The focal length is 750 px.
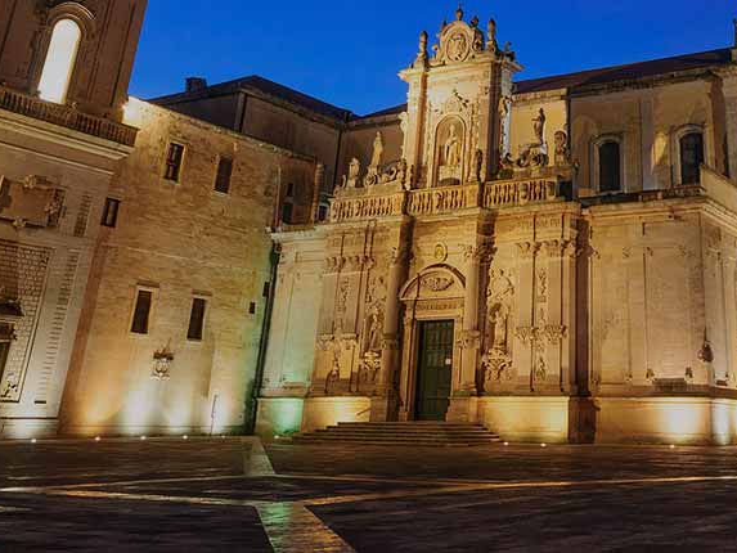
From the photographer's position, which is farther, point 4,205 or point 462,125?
point 462,125

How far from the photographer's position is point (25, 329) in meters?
21.9

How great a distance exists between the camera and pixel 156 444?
2010 centimetres

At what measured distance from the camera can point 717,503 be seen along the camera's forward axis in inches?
249

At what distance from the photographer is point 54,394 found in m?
22.4

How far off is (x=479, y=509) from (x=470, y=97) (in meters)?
21.3

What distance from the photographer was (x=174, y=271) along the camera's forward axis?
26262 millimetres

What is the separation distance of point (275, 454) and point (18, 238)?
10.5 meters

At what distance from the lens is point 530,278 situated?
22.2m

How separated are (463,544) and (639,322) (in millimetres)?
17791

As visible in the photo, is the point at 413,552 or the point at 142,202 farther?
the point at 142,202

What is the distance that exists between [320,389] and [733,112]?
17374 mm

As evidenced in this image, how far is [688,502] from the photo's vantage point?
647 cm

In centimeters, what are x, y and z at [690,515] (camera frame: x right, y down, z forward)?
(259, 193, 562)

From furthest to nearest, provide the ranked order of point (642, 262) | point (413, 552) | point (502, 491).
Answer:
point (642, 262), point (502, 491), point (413, 552)

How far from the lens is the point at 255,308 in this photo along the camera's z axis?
92.6ft

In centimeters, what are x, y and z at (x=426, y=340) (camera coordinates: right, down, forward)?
(202, 203, 2413)

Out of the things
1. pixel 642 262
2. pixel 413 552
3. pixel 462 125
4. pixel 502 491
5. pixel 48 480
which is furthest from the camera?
pixel 462 125

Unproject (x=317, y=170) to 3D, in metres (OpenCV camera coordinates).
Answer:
(-1.67, -4.10, 30.10)

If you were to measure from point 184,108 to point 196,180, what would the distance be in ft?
23.5

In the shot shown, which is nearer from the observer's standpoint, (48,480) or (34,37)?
(48,480)

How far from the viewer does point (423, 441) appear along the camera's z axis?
65.7 feet

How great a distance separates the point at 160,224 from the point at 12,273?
205 inches
